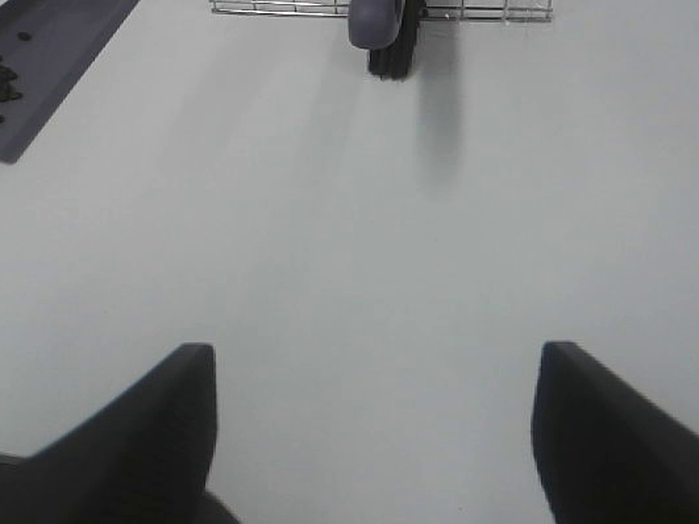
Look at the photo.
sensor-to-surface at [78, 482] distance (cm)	7.6
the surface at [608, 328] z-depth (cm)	38.0
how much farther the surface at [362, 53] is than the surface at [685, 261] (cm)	13.6
